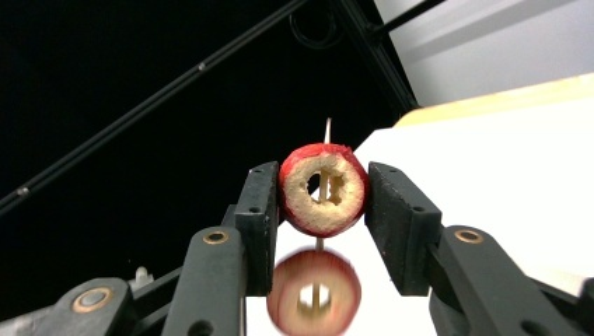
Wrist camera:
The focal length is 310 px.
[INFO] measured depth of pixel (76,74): 104.1 centimeters
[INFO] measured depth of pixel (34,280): 103.2 centimeters
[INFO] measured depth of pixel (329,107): 151.7 centimeters
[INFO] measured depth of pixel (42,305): 104.6 centimeters
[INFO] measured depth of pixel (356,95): 158.3 centimeters
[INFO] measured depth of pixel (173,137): 119.7 centimeters
